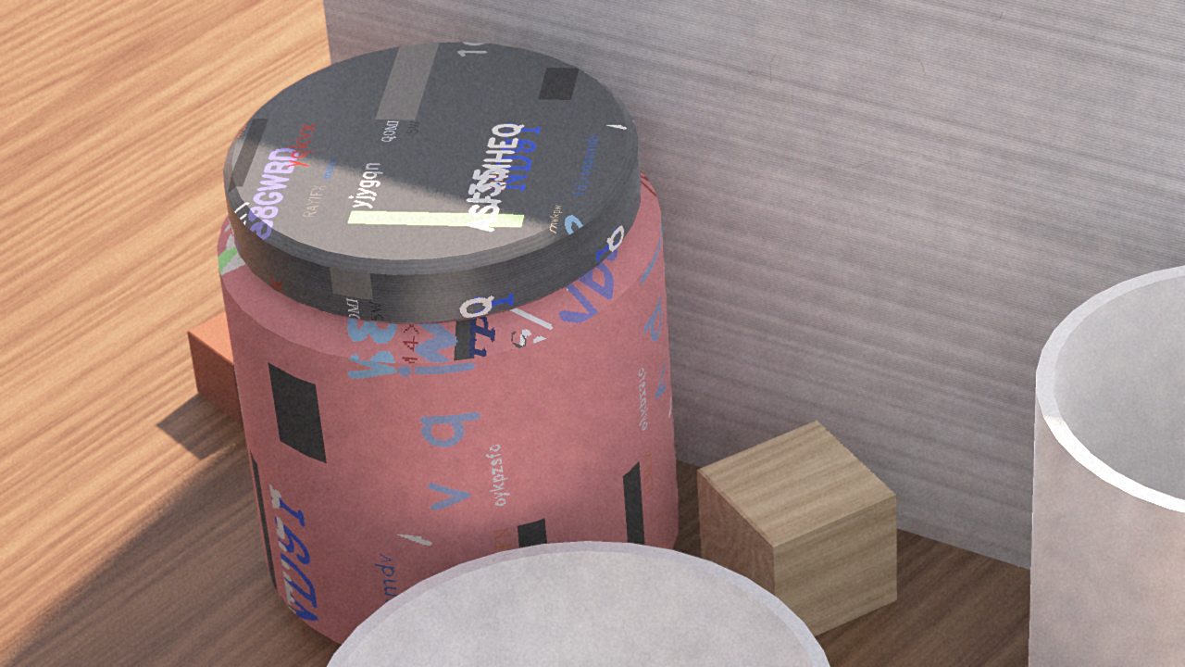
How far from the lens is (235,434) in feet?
2.369

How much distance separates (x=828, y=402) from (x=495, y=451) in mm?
89

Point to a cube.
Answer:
(803, 525)

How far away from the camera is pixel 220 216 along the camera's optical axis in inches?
31.26

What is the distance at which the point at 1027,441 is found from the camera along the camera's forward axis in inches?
25.53

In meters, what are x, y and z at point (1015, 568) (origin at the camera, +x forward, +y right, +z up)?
(0.668, 0.089, -0.049)

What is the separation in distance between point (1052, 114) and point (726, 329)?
103mm

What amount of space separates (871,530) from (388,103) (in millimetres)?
130

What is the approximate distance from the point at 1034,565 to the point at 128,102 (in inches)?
13.61

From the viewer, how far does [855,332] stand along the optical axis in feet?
2.152

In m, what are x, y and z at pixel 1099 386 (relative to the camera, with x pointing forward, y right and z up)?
(0.591, 0.094, -0.010)

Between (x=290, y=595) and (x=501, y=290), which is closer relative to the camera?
(x=501, y=290)

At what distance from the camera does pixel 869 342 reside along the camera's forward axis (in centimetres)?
65.6

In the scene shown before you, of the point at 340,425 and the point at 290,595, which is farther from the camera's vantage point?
the point at 290,595

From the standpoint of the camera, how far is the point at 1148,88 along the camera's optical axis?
585 mm

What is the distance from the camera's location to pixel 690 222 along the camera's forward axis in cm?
66.3

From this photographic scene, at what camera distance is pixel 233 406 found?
0.723 metres

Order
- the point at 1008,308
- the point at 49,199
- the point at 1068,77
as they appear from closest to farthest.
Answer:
1. the point at 1068,77
2. the point at 1008,308
3. the point at 49,199
